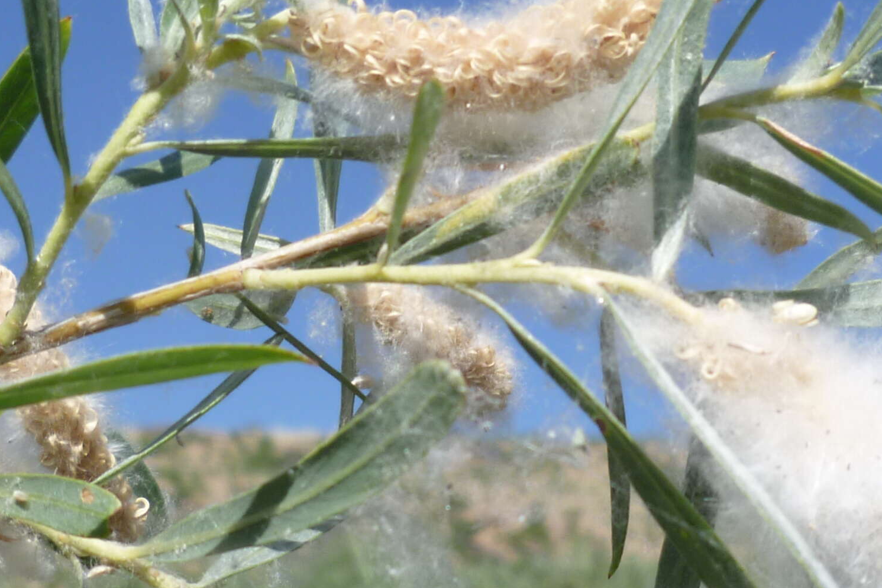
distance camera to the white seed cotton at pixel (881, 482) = 15.7 cm.
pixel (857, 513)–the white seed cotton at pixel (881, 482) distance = 0.4 cm.
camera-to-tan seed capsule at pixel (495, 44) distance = 17.1 cm.
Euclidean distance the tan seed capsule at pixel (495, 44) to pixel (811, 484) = 5.7 cm.
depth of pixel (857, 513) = 15.8 cm.
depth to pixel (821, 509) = 15.9 cm.
